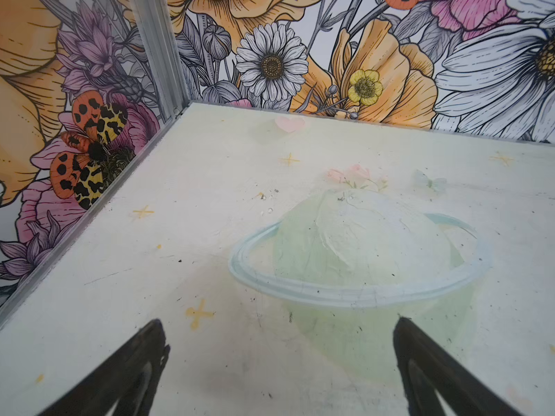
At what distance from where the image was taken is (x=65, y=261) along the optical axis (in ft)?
0.77

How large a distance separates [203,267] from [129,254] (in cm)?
7.8

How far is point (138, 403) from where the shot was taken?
0.08 meters

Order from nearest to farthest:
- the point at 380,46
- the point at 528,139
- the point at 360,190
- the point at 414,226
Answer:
the point at 414,226 → the point at 360,190 → the point at 380,46 → the point at 528,139

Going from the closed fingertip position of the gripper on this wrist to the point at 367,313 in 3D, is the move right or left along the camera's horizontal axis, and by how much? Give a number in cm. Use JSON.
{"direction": "right", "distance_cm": 7.9}

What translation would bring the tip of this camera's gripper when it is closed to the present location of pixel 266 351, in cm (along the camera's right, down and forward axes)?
(-1.0, 5.8, 9.4)

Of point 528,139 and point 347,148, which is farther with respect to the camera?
point 528,139

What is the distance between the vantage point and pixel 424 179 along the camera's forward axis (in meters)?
0.32

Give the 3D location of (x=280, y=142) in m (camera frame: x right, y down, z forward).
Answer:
(0.004, -0.098, 0.369)

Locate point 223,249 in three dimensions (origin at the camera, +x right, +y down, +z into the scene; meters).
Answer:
(-0.056, 0.040, 0.246)

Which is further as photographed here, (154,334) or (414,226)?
(414,226)

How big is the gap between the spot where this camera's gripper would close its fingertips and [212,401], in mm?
119

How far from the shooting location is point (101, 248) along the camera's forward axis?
245 millimetres

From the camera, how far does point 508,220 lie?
27.7 centimetres

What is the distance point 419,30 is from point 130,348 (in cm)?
46.6

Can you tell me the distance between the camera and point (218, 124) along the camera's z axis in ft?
1.30

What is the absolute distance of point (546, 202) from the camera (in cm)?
29.7

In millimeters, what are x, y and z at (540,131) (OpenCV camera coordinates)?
(462, -126, 399)

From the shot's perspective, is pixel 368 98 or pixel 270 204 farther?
pixel 368 98

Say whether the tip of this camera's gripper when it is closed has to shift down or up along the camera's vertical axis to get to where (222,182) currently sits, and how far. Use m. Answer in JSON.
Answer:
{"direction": "up", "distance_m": 0.080}

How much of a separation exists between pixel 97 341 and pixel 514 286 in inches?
14.83

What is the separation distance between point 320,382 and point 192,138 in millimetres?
339

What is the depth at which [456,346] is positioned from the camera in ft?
0.63

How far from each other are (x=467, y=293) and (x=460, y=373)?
203mm

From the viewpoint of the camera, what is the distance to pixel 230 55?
413 mm

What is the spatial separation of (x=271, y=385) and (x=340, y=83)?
42.2 centimetres

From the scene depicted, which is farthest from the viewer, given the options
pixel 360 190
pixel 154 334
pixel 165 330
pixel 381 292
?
pixel 360 190
